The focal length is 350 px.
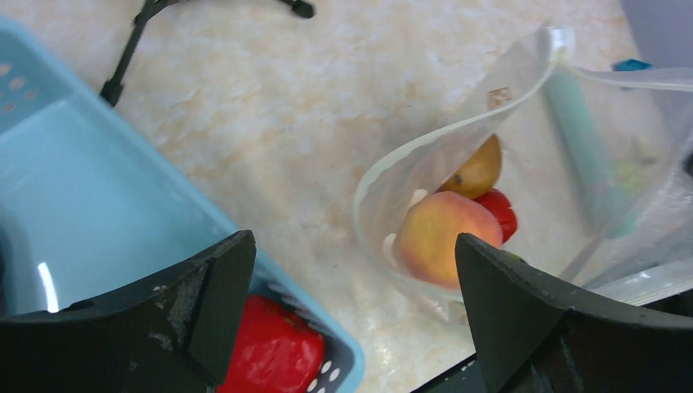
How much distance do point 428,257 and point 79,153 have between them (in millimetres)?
266

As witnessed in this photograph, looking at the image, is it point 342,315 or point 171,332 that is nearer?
point 171,332

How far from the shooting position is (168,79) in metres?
0.288

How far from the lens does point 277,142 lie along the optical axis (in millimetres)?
313

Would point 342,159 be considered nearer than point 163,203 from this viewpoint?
No

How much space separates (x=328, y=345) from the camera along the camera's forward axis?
242mm

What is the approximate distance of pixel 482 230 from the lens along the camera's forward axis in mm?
261

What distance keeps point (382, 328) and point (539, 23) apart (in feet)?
1.439

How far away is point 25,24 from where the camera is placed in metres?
0.258

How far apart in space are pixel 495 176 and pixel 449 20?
20.5 cm

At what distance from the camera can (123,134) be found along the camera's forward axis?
0.199 metres

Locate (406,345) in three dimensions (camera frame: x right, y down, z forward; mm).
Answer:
(51, 138, 329)

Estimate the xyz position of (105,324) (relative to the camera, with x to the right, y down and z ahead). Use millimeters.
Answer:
(-43, 22, 61)

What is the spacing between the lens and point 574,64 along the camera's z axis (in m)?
0.477

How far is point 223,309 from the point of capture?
0.116 m

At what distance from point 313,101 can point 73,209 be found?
0.206 metres

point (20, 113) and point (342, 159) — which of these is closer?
point (20, 113)
